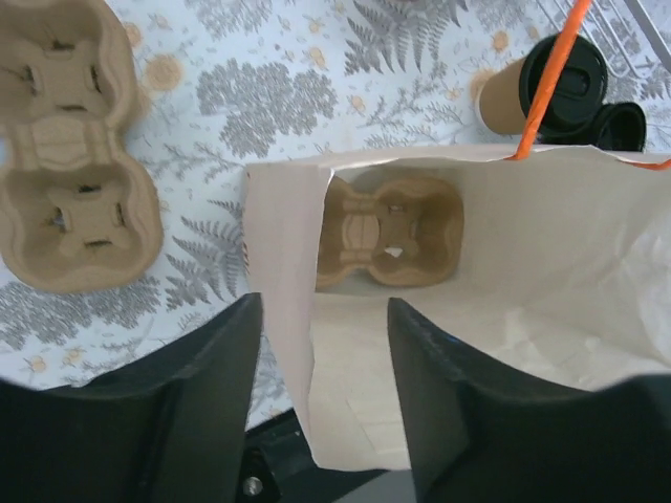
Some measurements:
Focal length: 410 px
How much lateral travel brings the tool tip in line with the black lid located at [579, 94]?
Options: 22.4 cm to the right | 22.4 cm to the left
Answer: 22.4 cm to the right
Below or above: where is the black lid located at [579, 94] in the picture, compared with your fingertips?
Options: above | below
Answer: above
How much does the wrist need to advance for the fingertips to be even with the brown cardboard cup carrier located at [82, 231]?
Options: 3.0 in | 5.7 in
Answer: 5.7 in
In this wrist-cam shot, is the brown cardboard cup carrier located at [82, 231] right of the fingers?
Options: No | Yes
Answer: No
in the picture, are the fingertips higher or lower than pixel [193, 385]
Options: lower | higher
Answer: higher
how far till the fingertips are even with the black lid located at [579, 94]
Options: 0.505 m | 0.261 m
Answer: 0.261 m
